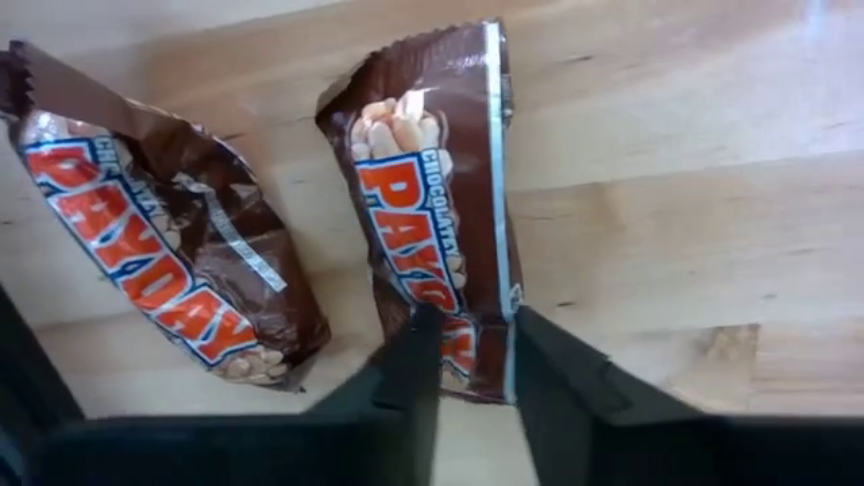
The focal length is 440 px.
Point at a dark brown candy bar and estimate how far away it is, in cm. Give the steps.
Location: (151, 189)
Endpoints: (99, 264), (221, 141)
Span in the image = √((221 - 99)² + (264 - 141)²) = 173 px
Actual span ≈ 3.5 cm
Distance from the camera = focal length · actual span / span in the image = 440 · 3.5 / 173 = 8.9 cm
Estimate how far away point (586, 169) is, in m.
0.102
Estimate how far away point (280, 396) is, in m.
0.142
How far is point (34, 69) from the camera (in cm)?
7.0
